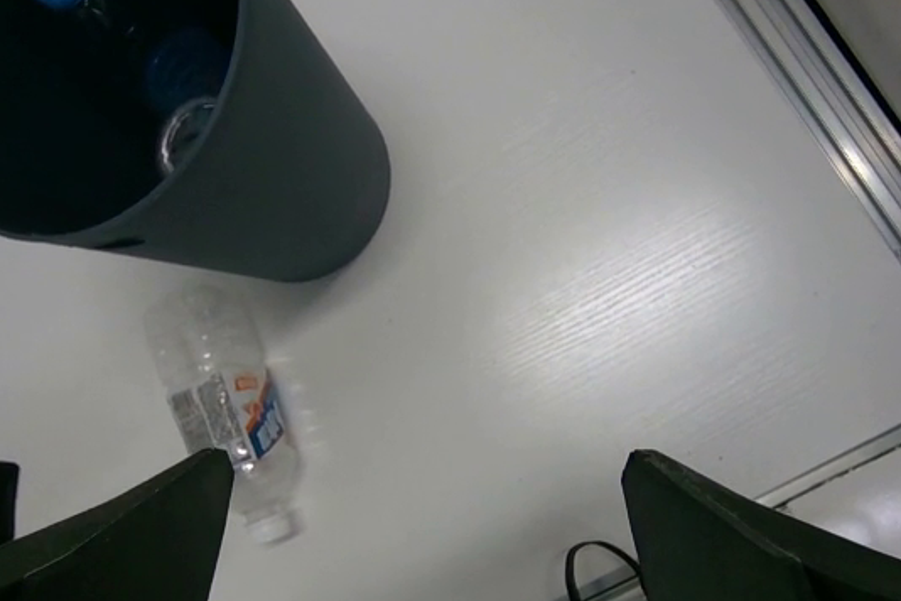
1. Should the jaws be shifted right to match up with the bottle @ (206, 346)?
No.
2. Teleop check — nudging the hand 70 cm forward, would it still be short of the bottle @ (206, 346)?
No.
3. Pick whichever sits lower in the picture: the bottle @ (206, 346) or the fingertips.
The fingertips.
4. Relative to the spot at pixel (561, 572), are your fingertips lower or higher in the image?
Higher.
